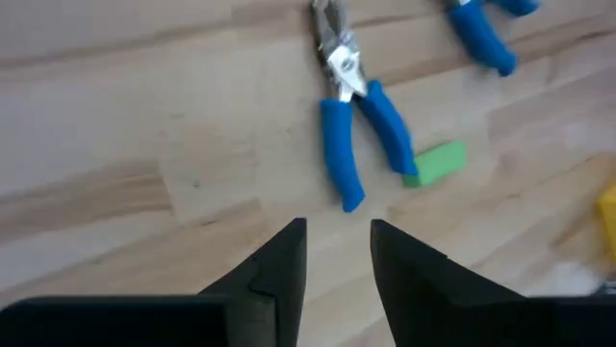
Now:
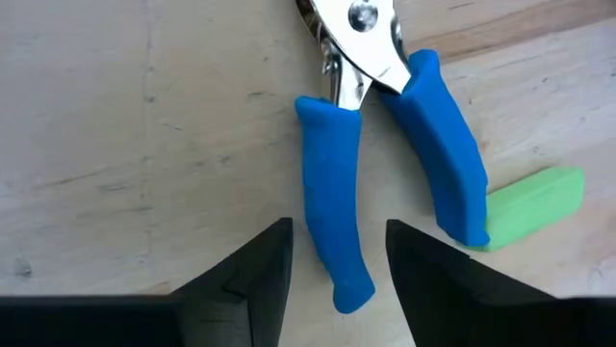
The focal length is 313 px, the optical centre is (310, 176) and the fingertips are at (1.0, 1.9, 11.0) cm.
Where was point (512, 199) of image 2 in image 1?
[428, 156]
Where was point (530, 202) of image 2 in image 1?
[438, 159]
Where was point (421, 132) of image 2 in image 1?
[375, 116]
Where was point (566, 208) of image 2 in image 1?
[458, 163]
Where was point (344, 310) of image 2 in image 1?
[348, 210]
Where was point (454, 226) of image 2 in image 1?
[398, 164]
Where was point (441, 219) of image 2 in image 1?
[391, 162]
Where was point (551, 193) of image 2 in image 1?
[448, 154]
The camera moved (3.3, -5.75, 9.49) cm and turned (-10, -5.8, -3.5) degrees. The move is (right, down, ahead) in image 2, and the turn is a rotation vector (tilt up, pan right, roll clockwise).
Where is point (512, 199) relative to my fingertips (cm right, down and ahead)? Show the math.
In image 1: (428, 156)
Lens distortion: small
Corrected for the turn = (428, 156) rotated by (10, 5.8, 3.5) degrees = (472, 107)
Disparity in y = 107 - 199 = -92 px
Pixels from centre = 107 - 176 = -69 px
Depth = (focal length * move down - pixels from centre * move ahead) / disparity = (313 * (-5.75) - (-69) * 9.49) / (-92) = (-1799.75 - (-654.81)) / (-92) = -1144.94 / (-92) = 12.4 cm
Right of the camera = (x - centre x) * depth / focal length = (512 - 310) * 12.4 / 313 = 8.0 cm
Down from the camera = (y - centre y) * depth / focal length = (199 - 176) * 12.4 / 313 = 0.9 cm
From the fingertips = (right, down, depth) - fingertips = (8.0, 0.9, 12.4) - (1.0, 1.9, 11.0) = (7.0, -1.0, 1.4) cm
Would the fingertips close on that exact spot? no
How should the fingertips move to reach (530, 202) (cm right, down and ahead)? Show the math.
In image 1: (438, 159)
Lens distortion: small
Corrected for the turn = (438, 159) rotated by (10, 5.8, 3.5) degrees = (483, 110)
Disparity in y = 110 - 202 = -92 px
Pixels from centre = 110 - 176 = -66 px
Depth = (focal length * move down - pixels from centre * move ahead) / disparity = (313 * (-5.75) - (-66) * 9.49) / (-92) = (-1799.75 - (-626.34)) / (-92) = -1173.41 / (-92) = 12.8 cm
Right of the camera ~ 9.2 cm
Down from the camera ~ 1.1 cm
From the fingertips = (right, down, depth) - fingertips = (9.2, 1.1, 12.8) - (1.0, 1.9, 11.0) = (8.2, -0.8, 1.8) cm
Would the fingertips close on that exact spot? no
